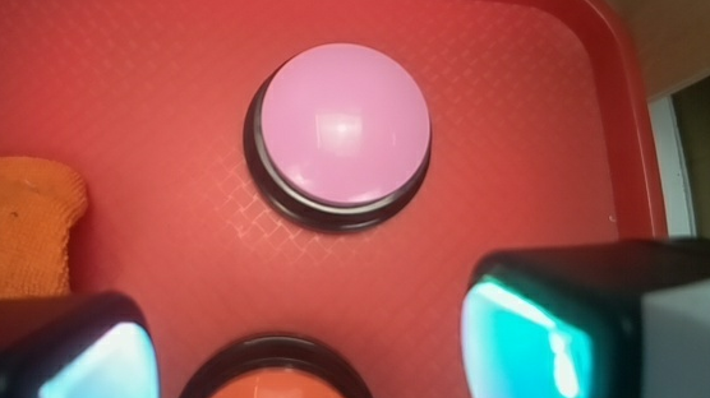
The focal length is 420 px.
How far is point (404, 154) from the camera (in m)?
0.17
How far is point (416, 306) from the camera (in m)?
0.19
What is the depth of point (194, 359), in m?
0.18
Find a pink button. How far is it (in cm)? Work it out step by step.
Position in the image: (344, 112)
Edges: (262, 125), (429, 125)
Apparent size = 429 - 262 = 167 px
Actual size ≈ 6.9 cm
Distance from the camera = focal length × actual size / apparent size = 420 × 6.9 / 167 = 17.4 cm
